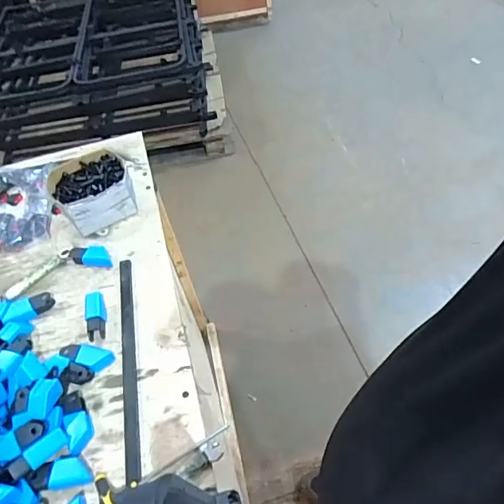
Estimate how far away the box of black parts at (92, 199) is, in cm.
94.6
